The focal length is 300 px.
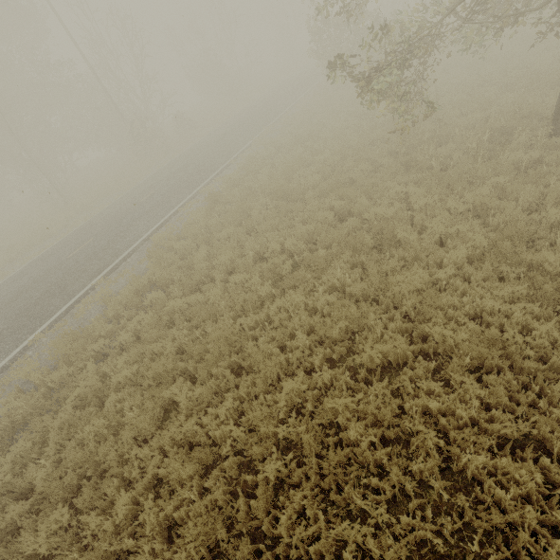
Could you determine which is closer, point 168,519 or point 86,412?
point 168,519

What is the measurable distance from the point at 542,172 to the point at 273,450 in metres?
8.91

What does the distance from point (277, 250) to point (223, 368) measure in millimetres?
3913

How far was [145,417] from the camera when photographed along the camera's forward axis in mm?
6182

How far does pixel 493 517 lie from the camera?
341 cm

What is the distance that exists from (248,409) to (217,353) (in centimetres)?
147

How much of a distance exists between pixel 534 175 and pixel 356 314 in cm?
617

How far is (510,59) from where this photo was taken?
15.5m

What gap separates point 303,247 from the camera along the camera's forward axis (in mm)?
8807

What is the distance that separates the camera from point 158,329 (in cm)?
819

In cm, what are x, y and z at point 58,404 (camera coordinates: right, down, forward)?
(-521, 291, 721)

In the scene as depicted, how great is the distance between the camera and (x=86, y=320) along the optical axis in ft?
32.8

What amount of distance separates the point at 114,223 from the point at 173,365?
12.0 metres

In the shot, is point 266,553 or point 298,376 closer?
point 266,553

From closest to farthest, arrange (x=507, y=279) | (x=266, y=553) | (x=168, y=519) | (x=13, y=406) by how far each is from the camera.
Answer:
(x=266, y=553)
(x=168, y=519)
(x=507, y=279)
(x=13, y=406)

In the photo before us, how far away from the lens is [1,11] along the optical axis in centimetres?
2364

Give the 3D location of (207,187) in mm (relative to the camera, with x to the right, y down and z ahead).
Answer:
(-3703, -4794, 15749)

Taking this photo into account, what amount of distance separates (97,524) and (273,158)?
1466 cm

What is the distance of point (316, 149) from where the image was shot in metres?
13.8

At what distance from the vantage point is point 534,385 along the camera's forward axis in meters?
4.37

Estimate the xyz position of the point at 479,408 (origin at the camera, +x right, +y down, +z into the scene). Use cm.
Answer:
(287, 185, 428)

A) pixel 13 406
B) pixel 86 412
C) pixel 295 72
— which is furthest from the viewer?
pixel 295 72

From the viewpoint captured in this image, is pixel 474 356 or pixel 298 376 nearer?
pixel 474 356
